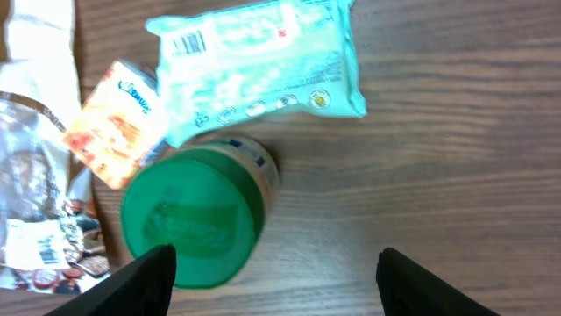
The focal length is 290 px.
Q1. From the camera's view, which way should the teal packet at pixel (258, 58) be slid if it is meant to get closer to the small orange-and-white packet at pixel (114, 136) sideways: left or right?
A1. left

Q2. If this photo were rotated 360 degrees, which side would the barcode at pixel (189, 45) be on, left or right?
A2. left

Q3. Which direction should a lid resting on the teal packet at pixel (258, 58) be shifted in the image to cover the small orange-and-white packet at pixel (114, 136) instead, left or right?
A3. left

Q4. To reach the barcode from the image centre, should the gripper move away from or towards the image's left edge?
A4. towards

